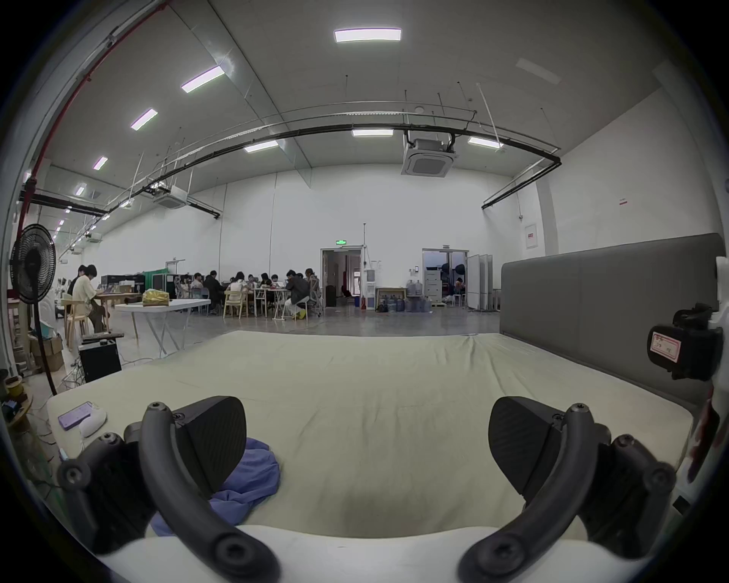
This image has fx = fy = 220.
Seen from the camera, the spot at pixel column 489, row 408 lies at a depth of 1.6ft.
Given the spot at pixel column 535, row 207 and the spot at pixel column 453, row 416, the farther one from the lens is the spot at pixel column 535, row 207.
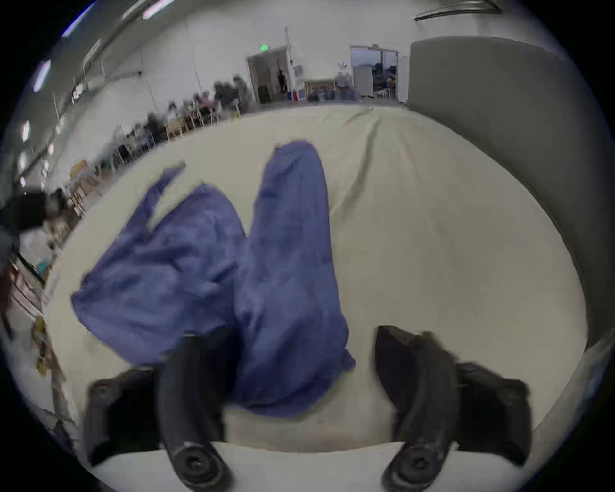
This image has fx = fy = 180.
Seen from the camera, the spot at pixel column 461, row 288 lies at a depth of 0.5ft.
Given the spot at pixel column 346, row 248 and the spot at pixel column 257, row 121, the farther one from the lens is the spot at pixel column 257, row 121.
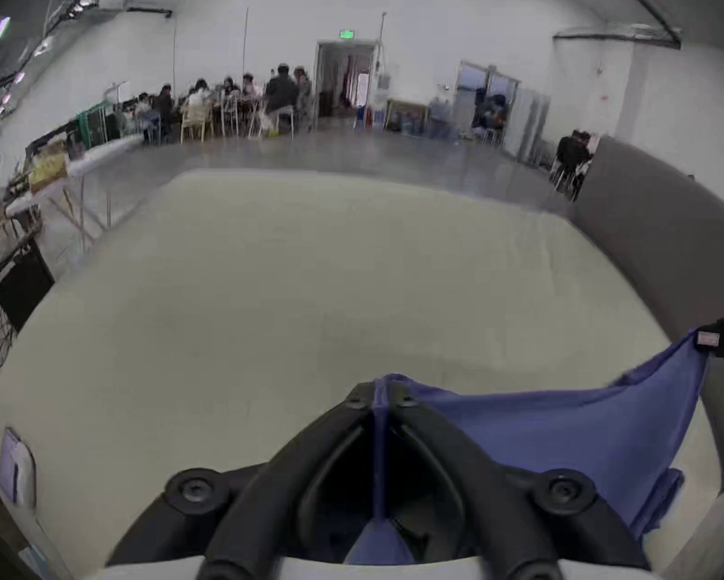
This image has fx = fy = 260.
Seen from the camera, the spot at pixel column 302, row 111 lies at a depth of 13.1ft.
Given the spot at pixel column 186, row 210 and the spot at pixel column 557, row 199, the farther one from the lens is the spot at pixel column 557, row 199.
